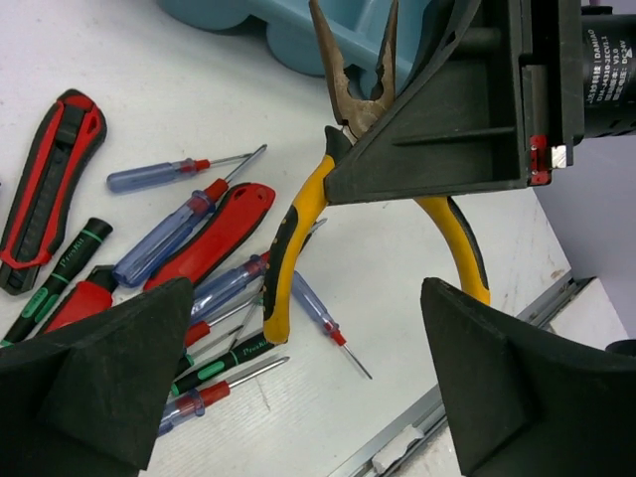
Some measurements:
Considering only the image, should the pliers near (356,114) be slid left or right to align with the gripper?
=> left
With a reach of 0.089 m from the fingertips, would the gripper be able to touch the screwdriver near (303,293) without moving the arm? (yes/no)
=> no
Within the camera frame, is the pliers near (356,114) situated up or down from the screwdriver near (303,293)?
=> up
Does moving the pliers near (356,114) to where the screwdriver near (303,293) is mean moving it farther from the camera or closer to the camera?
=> farther
